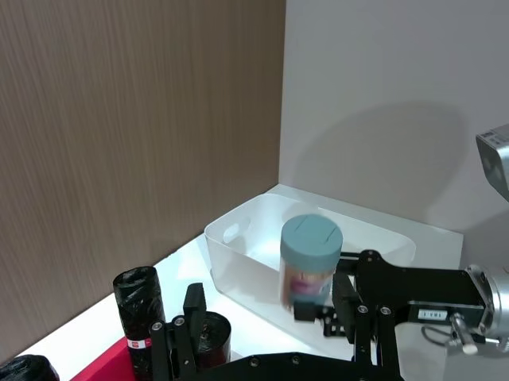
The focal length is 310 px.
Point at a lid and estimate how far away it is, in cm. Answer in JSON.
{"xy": [312, 238], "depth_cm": 24.9}
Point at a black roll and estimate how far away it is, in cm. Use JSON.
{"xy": [137, 289], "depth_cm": 32.7}
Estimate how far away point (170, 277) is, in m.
0.576
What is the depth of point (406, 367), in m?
0.428
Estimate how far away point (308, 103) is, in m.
0.808
